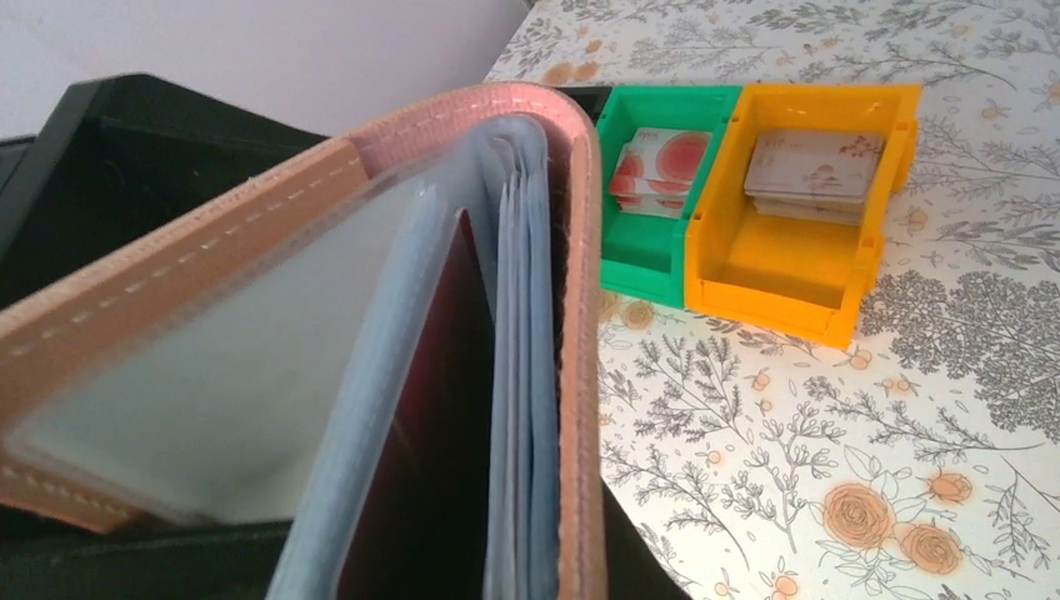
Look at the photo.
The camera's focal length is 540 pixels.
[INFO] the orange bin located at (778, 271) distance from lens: 433 mm
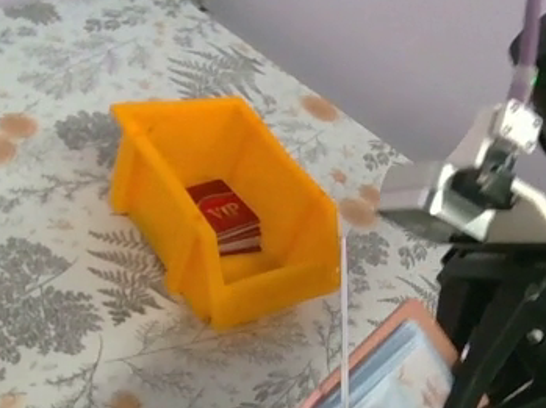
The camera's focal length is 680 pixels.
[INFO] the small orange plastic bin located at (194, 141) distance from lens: 559 mm
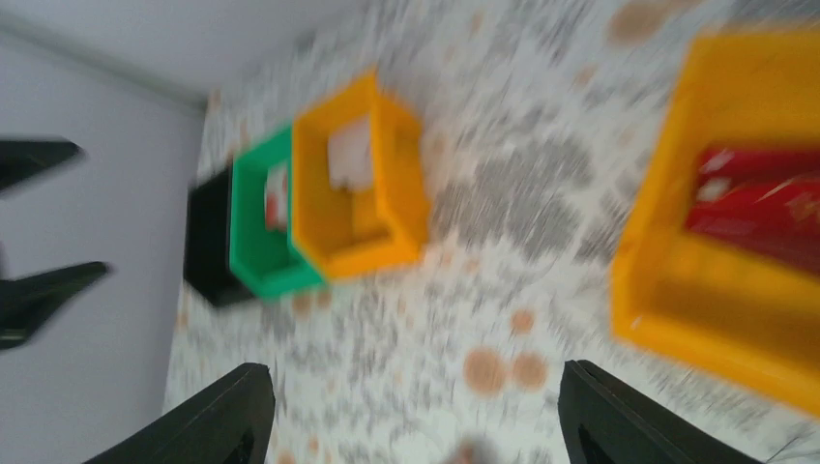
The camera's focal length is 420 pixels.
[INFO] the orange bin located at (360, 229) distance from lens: 465 mm
